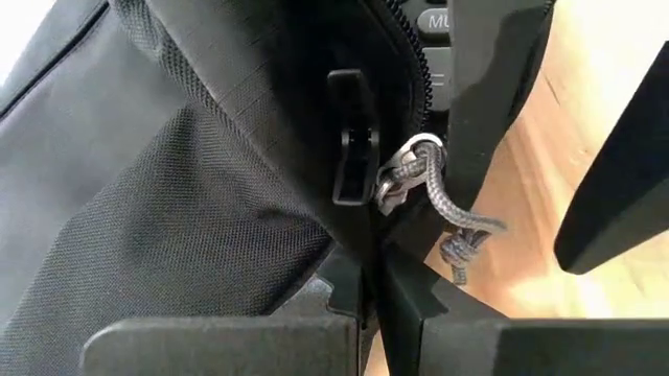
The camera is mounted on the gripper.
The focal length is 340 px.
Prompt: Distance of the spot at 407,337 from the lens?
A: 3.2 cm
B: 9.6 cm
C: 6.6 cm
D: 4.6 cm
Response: C

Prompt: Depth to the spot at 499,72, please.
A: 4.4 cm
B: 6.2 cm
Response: B

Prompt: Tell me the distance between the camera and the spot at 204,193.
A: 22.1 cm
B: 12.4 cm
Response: B

